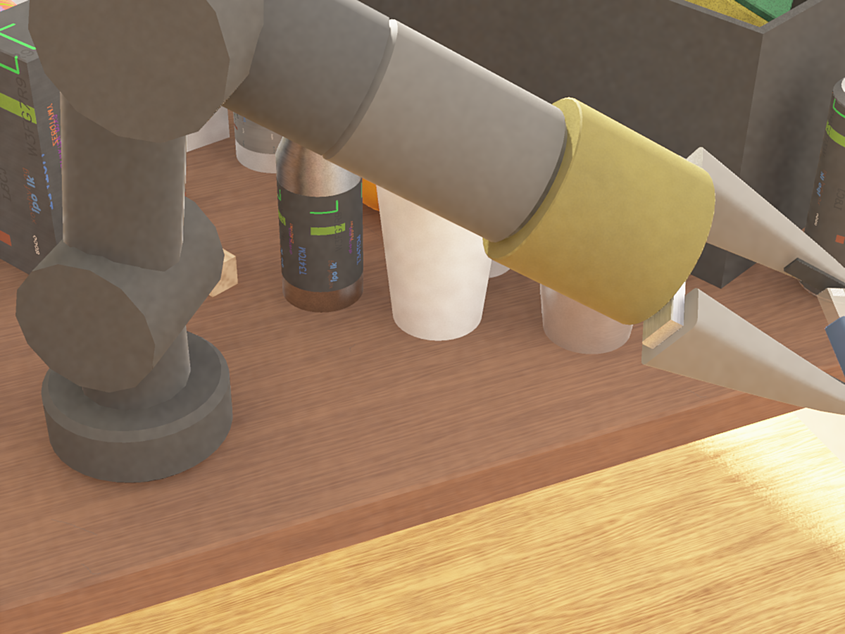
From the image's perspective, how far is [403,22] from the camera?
3.236ft

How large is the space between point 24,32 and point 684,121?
15.04 inches

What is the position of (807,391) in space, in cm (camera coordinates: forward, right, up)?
(57.7, 15.3, -3.0)

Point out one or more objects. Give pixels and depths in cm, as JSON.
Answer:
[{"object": "bottle", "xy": [318, 230], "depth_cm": 83.1}]

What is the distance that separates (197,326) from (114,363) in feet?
0.504

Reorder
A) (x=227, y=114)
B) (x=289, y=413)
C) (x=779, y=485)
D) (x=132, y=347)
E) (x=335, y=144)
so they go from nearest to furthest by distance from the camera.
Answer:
1. (x=335, y=144)
2. (x=132, y=347)
3. (x=289, y=413)
4. (x=227, y=114)
5. (x=779, y=485)

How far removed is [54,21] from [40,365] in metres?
0.368

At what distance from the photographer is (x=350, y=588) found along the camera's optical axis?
1.561m

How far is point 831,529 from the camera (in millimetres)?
1644

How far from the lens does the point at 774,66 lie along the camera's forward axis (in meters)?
0.817

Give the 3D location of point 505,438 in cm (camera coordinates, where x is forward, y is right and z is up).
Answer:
(77.6, 4.5, -6.5)

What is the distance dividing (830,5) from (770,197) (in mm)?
120

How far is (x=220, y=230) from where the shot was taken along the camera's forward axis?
36.84 inches

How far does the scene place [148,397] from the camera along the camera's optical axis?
0.735 meters

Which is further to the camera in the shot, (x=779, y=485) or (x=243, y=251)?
(x=779, y=485)

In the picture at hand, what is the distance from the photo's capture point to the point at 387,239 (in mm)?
816

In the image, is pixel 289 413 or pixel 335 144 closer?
pixel 335 144

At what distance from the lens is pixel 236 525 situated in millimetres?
720
